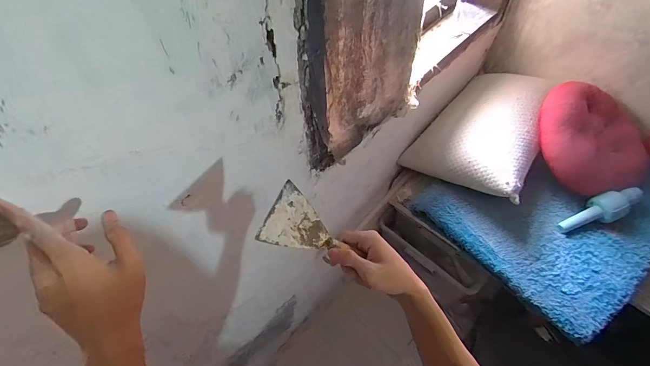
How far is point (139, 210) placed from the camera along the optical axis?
455 millimetres

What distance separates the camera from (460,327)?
1542 millimetres

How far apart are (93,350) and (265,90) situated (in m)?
0.38

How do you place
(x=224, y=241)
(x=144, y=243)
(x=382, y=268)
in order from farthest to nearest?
(x=224, y=241), (x=144, y=243), (x=382, y=268)

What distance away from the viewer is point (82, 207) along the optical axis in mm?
386

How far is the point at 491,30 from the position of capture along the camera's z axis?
119.5 cm

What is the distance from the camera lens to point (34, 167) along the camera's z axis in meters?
0.33

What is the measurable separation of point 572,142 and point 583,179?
0.481 ft

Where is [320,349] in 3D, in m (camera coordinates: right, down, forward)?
(-0.016, 0.672, 1.371)

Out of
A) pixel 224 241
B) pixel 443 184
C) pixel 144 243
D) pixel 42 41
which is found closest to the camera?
pixel 42 41

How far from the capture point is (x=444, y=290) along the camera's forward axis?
1.50 metres

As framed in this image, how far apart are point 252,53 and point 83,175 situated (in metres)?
0.25

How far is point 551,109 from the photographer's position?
3.335 ft

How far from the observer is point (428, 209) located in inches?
41.69

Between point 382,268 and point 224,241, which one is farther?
point 224,241

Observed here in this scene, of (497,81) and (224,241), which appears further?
(497,81)

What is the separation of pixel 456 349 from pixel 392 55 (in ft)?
1.82

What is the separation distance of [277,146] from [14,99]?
0.36 meters

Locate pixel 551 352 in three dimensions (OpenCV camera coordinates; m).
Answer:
(0.877, 0.657, 1.316)

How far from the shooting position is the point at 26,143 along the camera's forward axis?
1.034ft

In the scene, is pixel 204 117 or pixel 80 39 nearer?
pixel 80 39

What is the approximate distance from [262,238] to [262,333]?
0.79 m

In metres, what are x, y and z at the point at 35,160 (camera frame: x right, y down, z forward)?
(-0.280, -0.022, 0.328)
